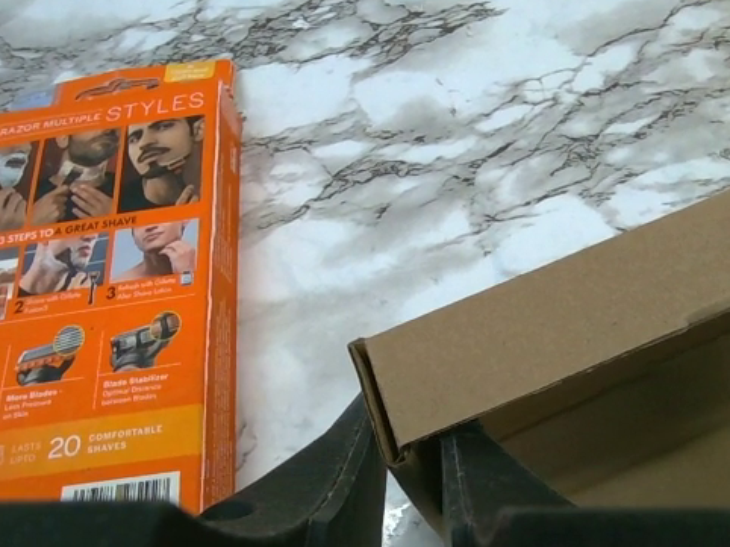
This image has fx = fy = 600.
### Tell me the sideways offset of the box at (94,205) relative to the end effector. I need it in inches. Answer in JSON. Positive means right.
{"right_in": -4.6}

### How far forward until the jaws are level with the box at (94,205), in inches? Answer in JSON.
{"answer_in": 3.4}

